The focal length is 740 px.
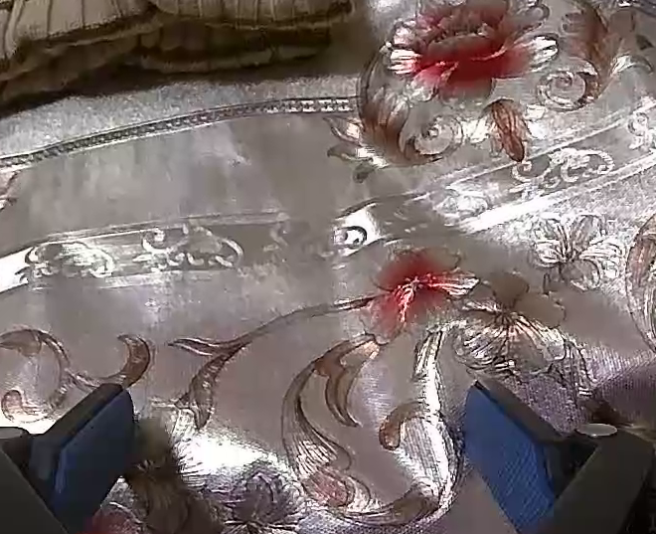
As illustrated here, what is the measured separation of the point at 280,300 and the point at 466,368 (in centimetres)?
5.1

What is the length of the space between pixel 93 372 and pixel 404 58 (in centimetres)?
13.9

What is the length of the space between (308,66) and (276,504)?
0.480 feet

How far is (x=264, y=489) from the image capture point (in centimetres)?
16.1

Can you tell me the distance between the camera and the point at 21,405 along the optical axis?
16.9 cm

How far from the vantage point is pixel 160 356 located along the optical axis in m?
0.181

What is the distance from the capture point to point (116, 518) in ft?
0.523

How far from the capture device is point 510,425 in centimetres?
11.8

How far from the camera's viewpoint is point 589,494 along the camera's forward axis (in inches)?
3.07

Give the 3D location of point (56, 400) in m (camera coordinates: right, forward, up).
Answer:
(-0.065, 0.170, -0.033)

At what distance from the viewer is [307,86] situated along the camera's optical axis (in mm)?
239

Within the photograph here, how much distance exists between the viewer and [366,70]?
238 millimetres

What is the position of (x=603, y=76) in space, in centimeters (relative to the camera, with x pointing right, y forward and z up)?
(8.3, 20.6, 5.6)

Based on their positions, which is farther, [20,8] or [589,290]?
[20,8]

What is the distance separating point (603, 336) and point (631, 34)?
0.102 m

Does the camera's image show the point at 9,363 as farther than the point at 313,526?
Yes

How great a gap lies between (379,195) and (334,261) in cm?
2.5

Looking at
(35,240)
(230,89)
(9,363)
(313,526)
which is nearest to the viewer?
(313,526)

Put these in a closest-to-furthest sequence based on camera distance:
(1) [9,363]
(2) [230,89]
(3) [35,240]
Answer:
1. (1) [9,363]
2. (3) [35,240]
3. (2) [230,89]

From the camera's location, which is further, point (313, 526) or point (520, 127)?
point (520, 127)

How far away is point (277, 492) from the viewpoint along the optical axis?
6.34 inches

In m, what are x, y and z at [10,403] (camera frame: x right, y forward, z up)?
(-0.078, 0.170, -0.034)
